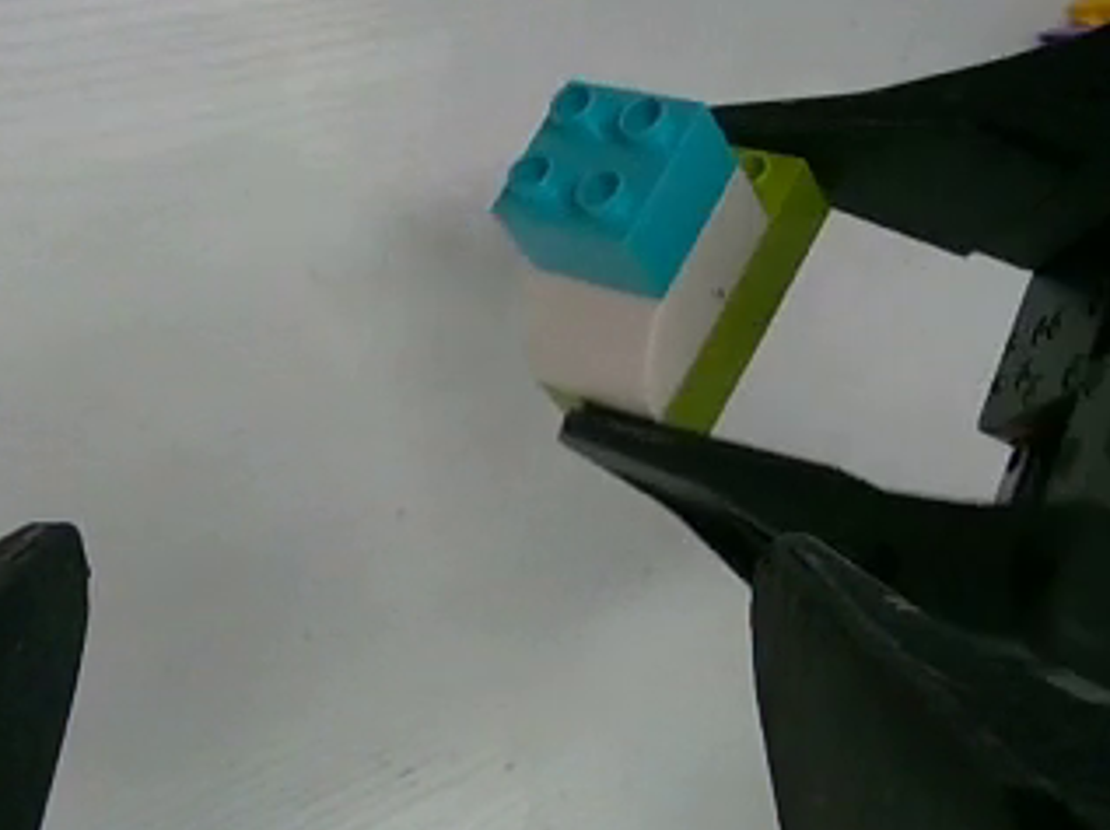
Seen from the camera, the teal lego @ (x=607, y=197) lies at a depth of 0.248 metres.
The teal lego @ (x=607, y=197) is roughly 0.036 metres across.
